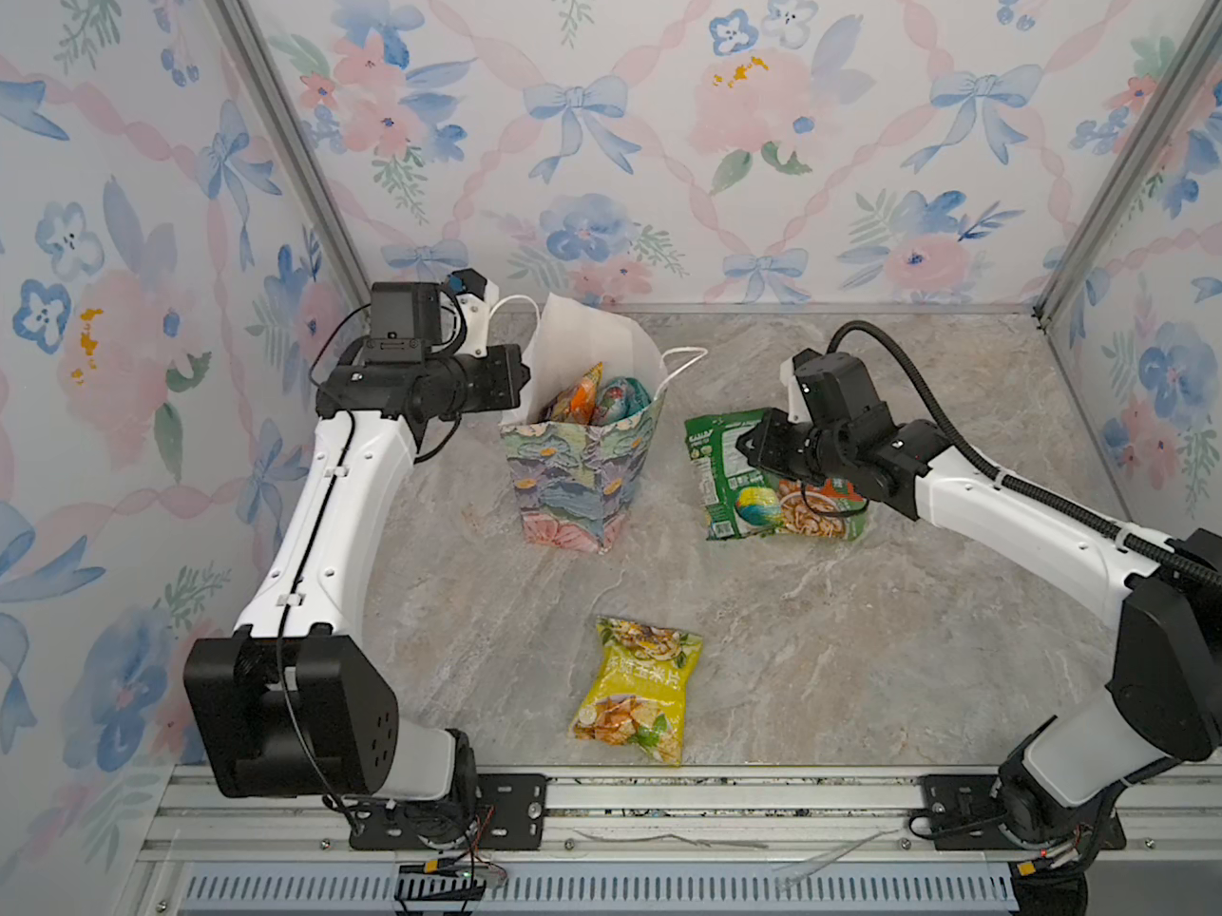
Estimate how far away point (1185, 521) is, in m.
0.932
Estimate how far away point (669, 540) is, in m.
0.963
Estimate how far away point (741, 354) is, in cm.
117.8
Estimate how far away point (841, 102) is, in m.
0.981
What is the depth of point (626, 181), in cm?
107.8
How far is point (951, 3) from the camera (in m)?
0.880
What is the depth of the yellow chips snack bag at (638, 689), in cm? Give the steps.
Edge pixels: (588, 679), (688, 699)
Physical size ≈ 11.5 cm
Apparent size = √((688 - 588)² + (699 - 679)²) = 102 px
Focal length ≈ 710 px
Distance from the camera = focal length · physical size / apparent size = 710 · 11.5 / 102 = 80.0 cm
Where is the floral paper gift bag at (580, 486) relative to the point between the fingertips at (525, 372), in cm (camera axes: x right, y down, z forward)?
6.1, 13.5, 1.6
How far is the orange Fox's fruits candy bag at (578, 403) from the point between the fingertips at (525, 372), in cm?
9.1
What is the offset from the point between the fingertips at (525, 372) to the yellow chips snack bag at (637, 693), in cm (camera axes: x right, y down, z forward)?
13.0, 36.3, -2.2
